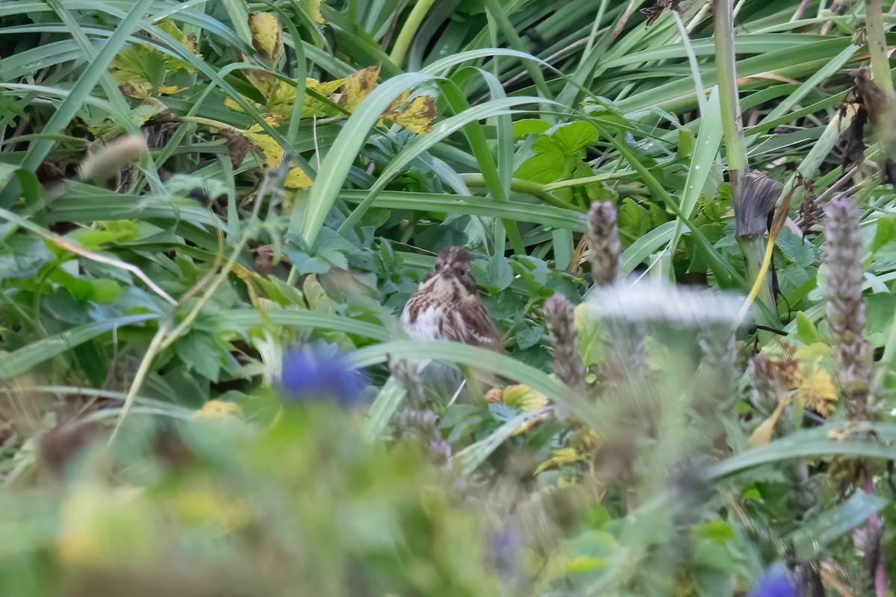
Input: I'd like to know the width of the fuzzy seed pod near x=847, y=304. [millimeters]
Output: 25 mm
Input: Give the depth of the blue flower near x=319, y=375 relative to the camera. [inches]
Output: 31.1 in
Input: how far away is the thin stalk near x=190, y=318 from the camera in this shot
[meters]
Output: 1.129 m
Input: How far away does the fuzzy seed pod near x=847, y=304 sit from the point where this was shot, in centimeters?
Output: 99.5 cm
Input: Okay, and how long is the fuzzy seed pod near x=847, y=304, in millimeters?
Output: 156 mm
